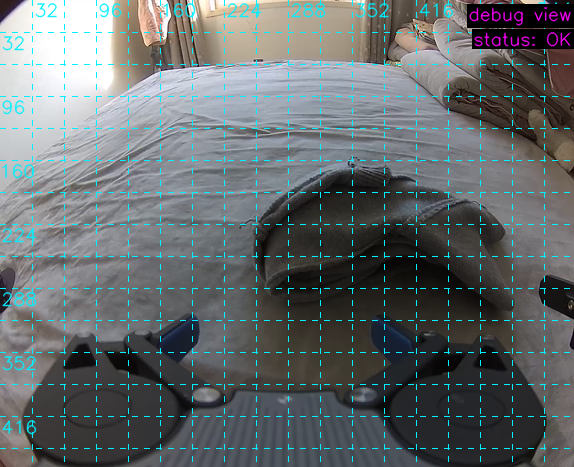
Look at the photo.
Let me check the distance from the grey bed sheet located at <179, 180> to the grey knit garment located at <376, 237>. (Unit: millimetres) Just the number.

308

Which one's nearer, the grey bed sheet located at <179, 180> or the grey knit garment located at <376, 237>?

grey knit garment

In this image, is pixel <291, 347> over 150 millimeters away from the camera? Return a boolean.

true

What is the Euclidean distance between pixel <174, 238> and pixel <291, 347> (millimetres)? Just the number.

180

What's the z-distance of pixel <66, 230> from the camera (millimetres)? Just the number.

317

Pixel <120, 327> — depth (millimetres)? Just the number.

207

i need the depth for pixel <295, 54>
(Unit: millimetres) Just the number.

1931

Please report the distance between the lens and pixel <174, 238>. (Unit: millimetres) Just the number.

285

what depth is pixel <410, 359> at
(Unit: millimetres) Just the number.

73

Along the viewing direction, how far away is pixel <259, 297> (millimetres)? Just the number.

232

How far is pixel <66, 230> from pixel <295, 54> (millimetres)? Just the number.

2423

